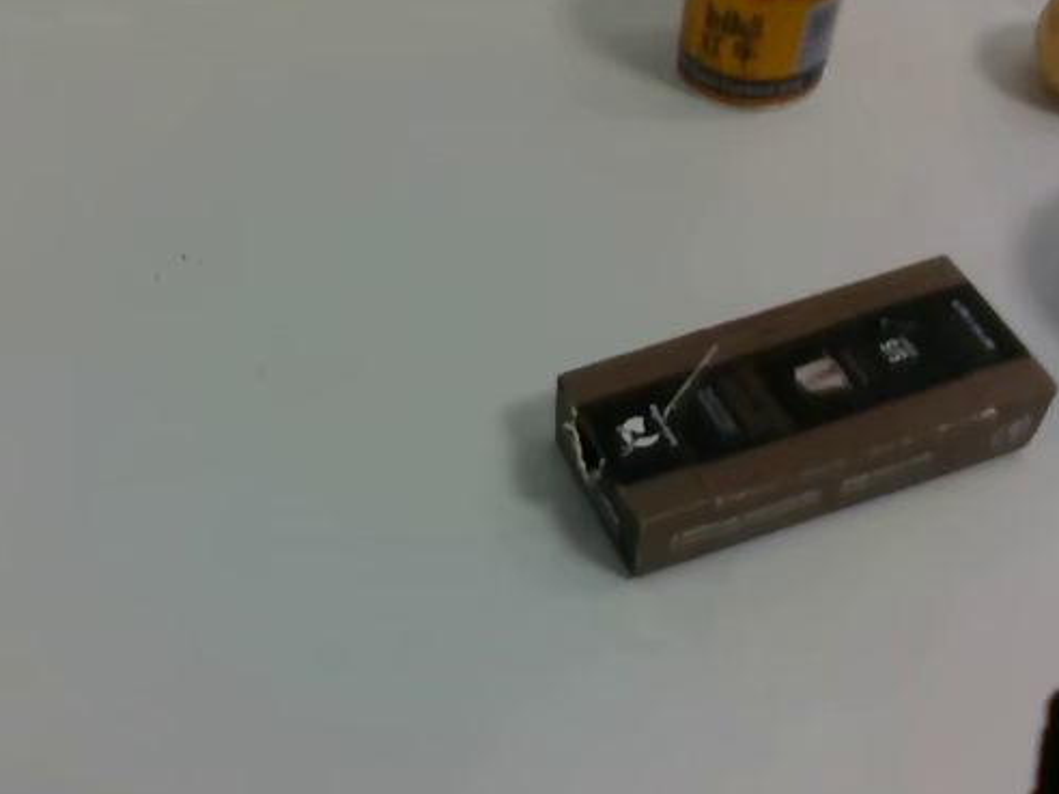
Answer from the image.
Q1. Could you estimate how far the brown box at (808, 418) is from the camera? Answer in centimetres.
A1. 42.0 centimetres or so.

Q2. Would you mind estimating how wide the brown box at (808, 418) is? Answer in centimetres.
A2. Best guess: 7.1 centimetres.

